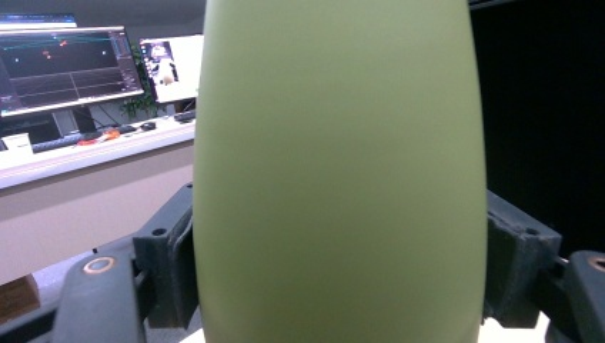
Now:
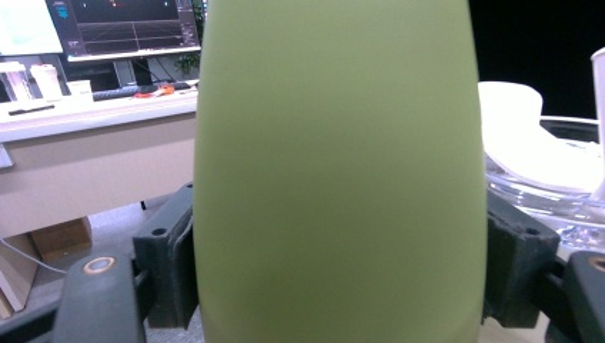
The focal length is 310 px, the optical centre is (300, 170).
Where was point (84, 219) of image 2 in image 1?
[29, 278]
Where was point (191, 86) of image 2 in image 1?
[137, 128]
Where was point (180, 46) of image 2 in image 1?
[122, 91]
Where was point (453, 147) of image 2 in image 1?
moved
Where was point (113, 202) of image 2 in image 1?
[62, 253]
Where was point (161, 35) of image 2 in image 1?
[102, 82]
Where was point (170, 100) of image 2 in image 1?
[116, 144]
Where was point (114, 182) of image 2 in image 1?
[62, 232]
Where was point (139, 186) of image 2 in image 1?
[90, 233]
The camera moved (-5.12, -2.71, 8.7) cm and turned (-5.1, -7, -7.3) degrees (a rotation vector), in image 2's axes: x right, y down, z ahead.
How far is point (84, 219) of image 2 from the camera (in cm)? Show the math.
In image 1: (29, 278)
Lens distortion: small
Corrected for the turn = (29, 278) rotated by (5.1, 7, 7.3) degrees = (86, 211)
Disparity in y = 211 - 219 = -8 px, too small to triangulate
Depth ~ 165.1 cm
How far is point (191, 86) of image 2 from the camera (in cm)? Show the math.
In image 1: (137, 128)
Lens distortion: small
Corrected for the turn = (137, 128) rotated by (5.1, 7, 7.3) degrees = (188, 85)
Disparity in x = 188 - 191 = -3 px, too small to triangulate
Depth ~ 148.6 cm
